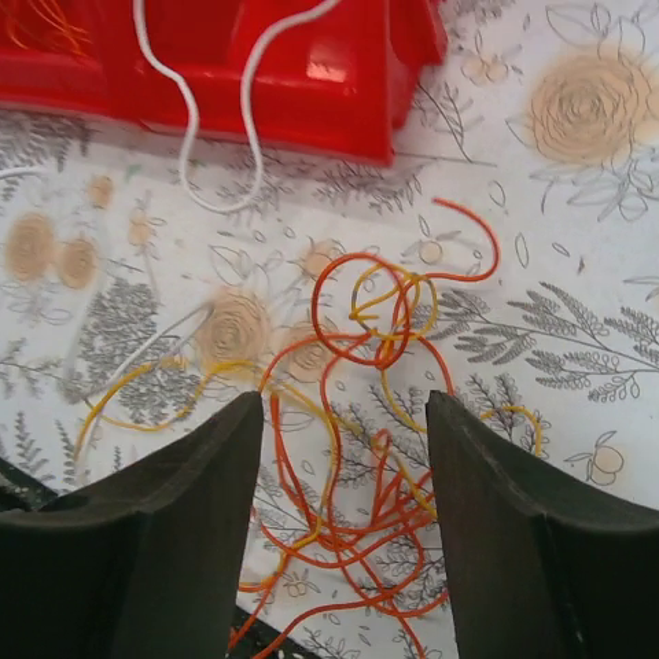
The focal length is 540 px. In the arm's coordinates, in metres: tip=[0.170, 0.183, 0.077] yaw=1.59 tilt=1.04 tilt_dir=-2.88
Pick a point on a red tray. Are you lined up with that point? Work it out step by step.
Red tray: pixel (310, 92)
Spot straight below the gripper: (411, 404)
Error right in the picture: about -0.022 m
Error up in the picture: about 0.108 m
Picture right, in the arm's axes = (cos(yaw), sin(yaw)) = (cos(1.59), sin(1.59)) = (-0.019, 1.000)
Picture up, in the arm's axes = (-sin(yaw), cos(yaw)) = (-1.000, -0.019)
Move = error right * picture right + error up * picture up = -0.022 * (-0.019, 1.000) + 0.108 * (-1.000, -0.019) = (-0.108, -0.024) m
Target = tip + move = (0.170, 0.183) + (-0.108, -0.024) = (0.062, 0.159) m
Distance to move = sqrt((-0.108)^2 + (-0.024)^2) = 0.111 m
Lined up (within 0.02 m)? 0.111 >= 0.02, so no
